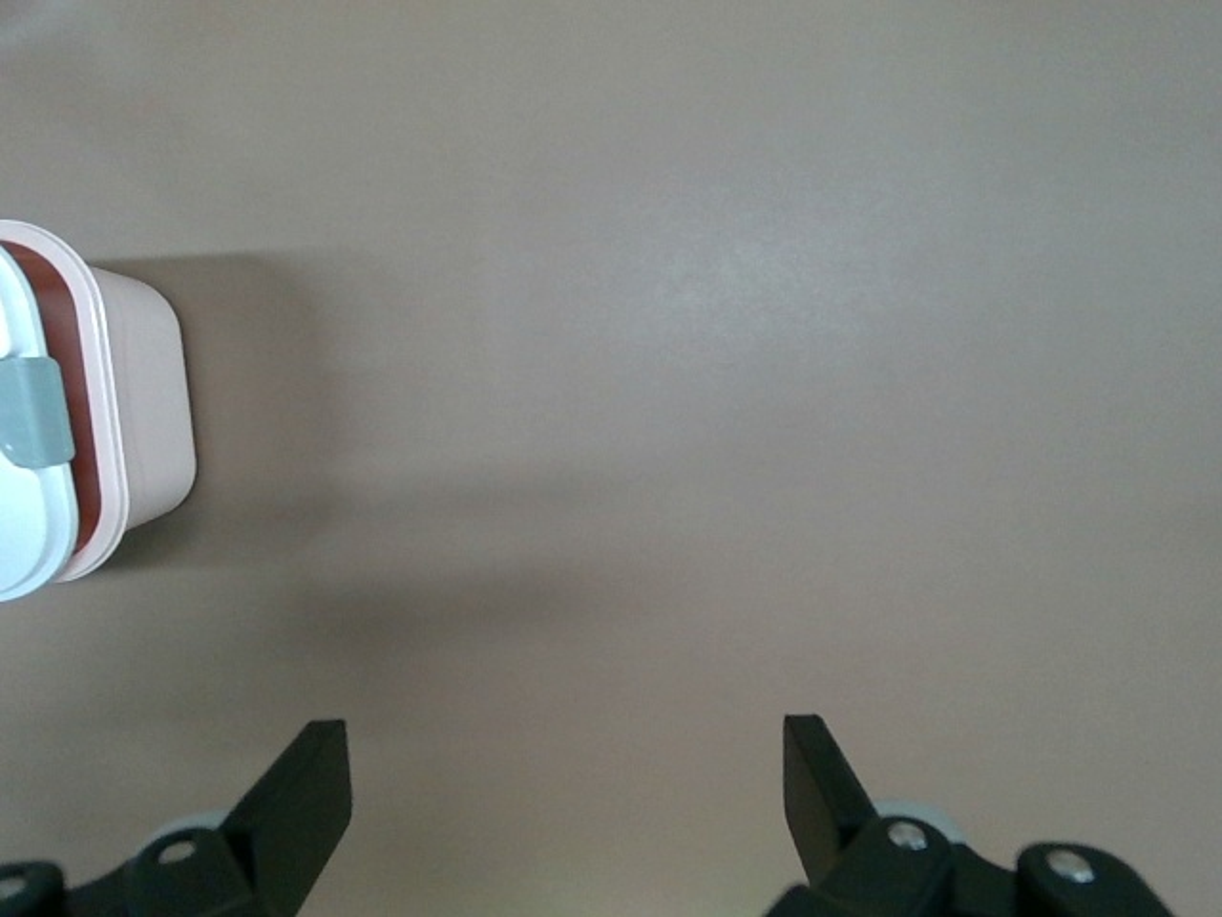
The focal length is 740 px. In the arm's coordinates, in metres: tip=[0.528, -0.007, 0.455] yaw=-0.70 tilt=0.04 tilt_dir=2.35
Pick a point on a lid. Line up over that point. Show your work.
Lid: pixel (35, 434)
Where the gripper would land: (620, 471)
Error right in the picture ~ -0.351 m
Error up in the picture ~ 0.050 m
Picture right, in the arm's axes = (cos(yaw), sin(yaw)) = (cos(-0.70), sin(-0.70)) = (0.765, -0.644)
Picture up, in the arm's axes = (-sin(yaw), cos(yaw)) = (0.644, 0.765)
Move = error right * picture right + error up * picture up = -0.351 * (0.765, -0.644) + 0.050 * (0.644, 0.765) = (-0.236, 0.264) m
Goal = tip + move = (0.528, -0.007) + (-0.236, 0.264) = (0.292, 0.257) m
Length of the move = sqrt((-0.236)**2 + 0.264**2) = 0.354 m
Lined up before moving (within 0.02 m)? 0.354 >= 0.02, so no
